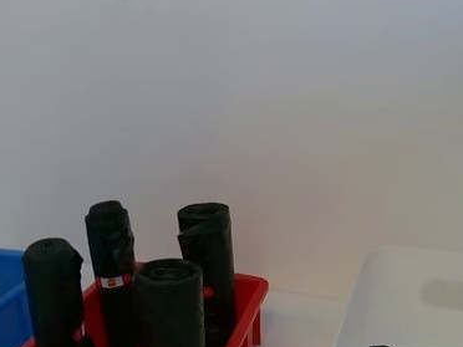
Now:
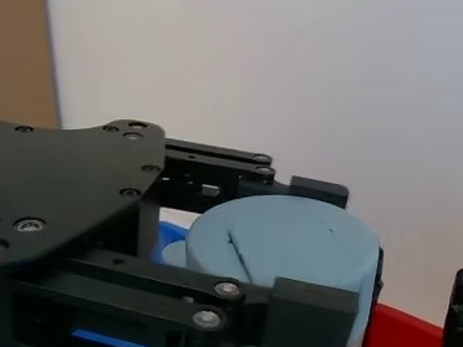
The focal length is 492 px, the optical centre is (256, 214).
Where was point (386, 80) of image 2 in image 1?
[121, 80]
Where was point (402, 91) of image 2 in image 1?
[135, 87]
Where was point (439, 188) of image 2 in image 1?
[183, 161]
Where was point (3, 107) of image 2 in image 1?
out of view
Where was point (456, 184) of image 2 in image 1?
[194, 155]
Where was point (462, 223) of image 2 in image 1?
[207, 186]
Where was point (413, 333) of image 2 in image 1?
hidden
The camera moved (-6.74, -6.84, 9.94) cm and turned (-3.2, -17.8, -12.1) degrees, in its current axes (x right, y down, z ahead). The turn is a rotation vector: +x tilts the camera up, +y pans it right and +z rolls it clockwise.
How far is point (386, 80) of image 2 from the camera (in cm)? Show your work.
Match in image 1: (121, 80)
Lens distortion: small
Corrected for the turn = (121, 80) rotated by (3.2, 17.8, 12.1) degrees = (308, 45)
Parallax in x = 308 - 386 = -78 px
Pixels from centre = 308 - 256 = 52 px
Depth = (focal length × move right - pixels from centre × move ahead) / parallax = (492 × (-6.74) - 52 × 9.94) / (-78) = (-3316.08 - 516.88) / (-78) = -3832.96 / (-78) = 49.1 cm
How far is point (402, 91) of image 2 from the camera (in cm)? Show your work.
Match in image 1: (135, 87)
Lens distortion: small
Corrected for the turn = (135, 87) rotated by (3.2, 17.8, 12.1) degrees = (320, 53)
Parallax in x = 320 - 402 = -82 px
Pixels from centre = 320 - 256 = 64 px
Depth = (focal length × move right - pixels from centre × move ahead) / parallax = (492 × (-6.74) - 64 × 9.94) / (-82) = (-3316.08 - 636.16) / (-82) = -3952.24 / (-82) = 48.2 cm
